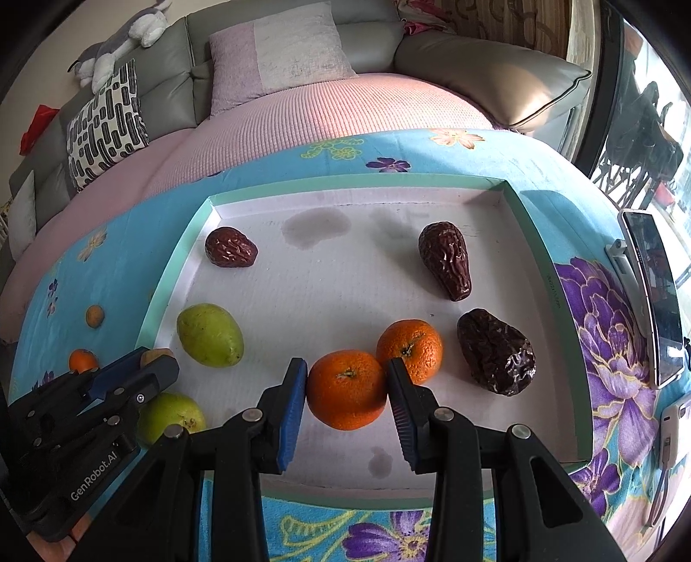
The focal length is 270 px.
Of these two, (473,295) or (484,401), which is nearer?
(484,401)

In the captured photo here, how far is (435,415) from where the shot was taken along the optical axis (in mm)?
75

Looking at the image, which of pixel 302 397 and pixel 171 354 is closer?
pixel 302 397

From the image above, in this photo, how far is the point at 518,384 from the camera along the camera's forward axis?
109 mm

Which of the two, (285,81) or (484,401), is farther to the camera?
(285,81)

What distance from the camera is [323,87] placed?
468 millimetres

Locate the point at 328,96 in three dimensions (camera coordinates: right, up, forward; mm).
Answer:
(-32, 402, 417)

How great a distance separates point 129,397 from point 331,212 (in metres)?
0.211

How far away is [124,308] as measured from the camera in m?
0.212

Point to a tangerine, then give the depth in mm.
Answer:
(347, 390), 103 mm

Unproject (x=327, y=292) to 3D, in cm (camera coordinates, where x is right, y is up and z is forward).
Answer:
(-1.2, 0.3, 18.6)

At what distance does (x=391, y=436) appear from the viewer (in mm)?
131

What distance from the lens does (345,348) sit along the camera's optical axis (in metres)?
0.162

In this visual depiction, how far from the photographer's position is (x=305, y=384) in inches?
4.39

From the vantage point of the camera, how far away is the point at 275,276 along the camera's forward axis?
200 millimetres

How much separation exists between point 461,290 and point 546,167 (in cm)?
28.0

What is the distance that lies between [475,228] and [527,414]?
0.153m

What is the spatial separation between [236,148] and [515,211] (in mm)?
418
